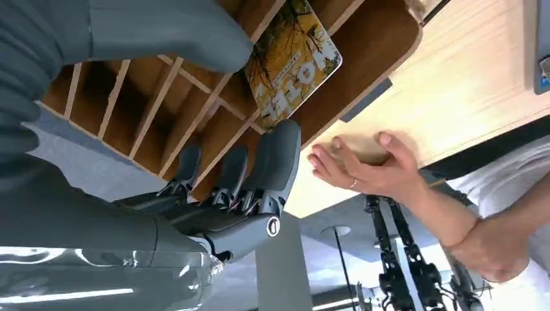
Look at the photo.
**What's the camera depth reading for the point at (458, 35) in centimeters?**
26.5 centimeters

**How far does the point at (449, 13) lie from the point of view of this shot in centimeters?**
24.4 centimeters

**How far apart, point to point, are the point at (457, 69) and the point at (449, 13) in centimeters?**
8.0 centimeters

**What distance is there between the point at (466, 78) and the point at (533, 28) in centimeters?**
6.7 centimeters

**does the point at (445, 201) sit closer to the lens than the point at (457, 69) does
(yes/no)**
No

